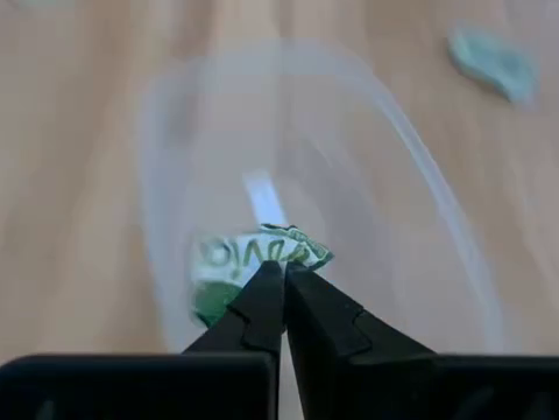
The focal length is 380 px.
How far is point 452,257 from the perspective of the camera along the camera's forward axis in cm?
17.3

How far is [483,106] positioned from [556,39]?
0.085 meters

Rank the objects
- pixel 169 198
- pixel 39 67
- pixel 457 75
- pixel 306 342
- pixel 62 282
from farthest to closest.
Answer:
1. pixel 457 75
2. pixel 39 67
3. pixel 169 198
4. pixel 62 282
5. pixel 306 342

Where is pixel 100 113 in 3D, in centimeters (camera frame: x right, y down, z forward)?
(-9.1, -4.9, 18.4)

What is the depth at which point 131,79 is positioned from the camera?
0.196 m

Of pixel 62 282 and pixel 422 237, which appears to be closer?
pixel 62 282

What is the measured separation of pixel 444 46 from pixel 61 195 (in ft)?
0.753

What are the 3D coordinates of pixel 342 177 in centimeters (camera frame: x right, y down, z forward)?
(3.0, -1.5, 18.5)

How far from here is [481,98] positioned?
0.722 feet

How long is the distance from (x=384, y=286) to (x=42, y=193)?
15.6 cm

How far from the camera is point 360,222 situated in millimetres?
175

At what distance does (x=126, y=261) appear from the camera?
0.152 metres

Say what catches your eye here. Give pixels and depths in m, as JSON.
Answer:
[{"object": "bowl", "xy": [405, 175], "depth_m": 0.190}]

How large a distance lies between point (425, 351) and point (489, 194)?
155 mm

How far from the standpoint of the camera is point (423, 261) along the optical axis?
0.559ft

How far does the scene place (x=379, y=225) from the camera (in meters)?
0.176

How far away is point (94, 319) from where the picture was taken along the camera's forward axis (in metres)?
0.141

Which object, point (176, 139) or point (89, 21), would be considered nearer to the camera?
point (176, 139)
